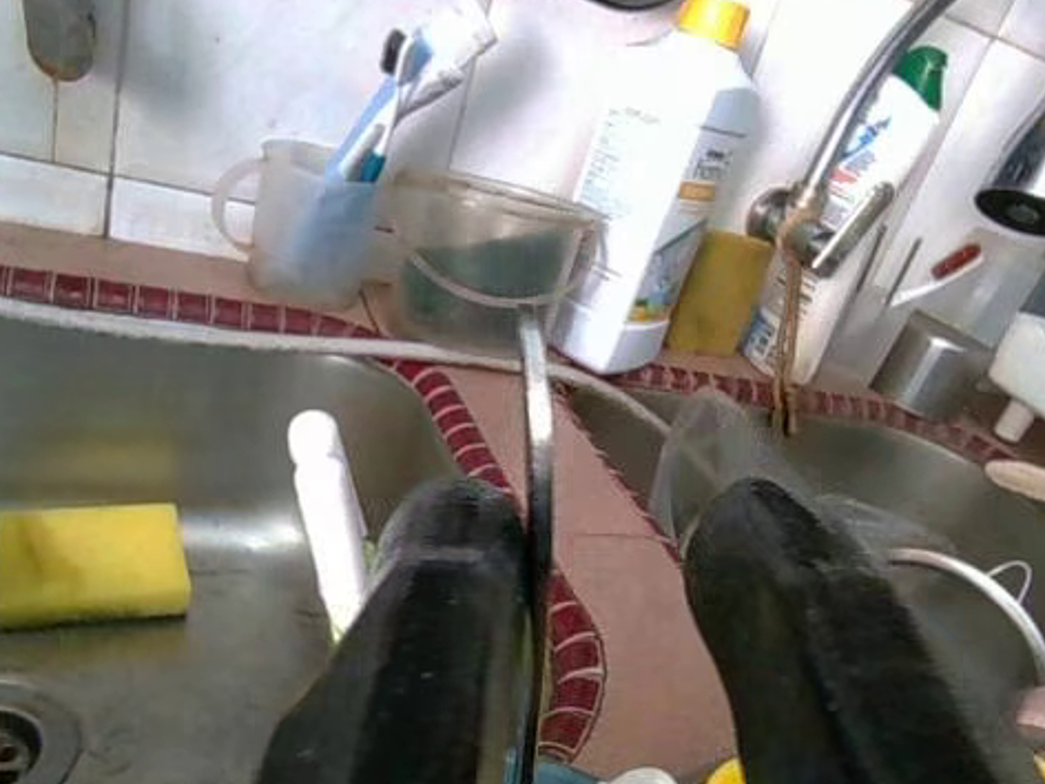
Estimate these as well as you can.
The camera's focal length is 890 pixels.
To fit around the cup @ (313, 220), the fingers should spread 10 cm.
Looking through the camera, the cup @ (313, 220) is about 49 cm away.
The z-distance from the camera to the yellow sponge @ (78, 563) is 47 cm.
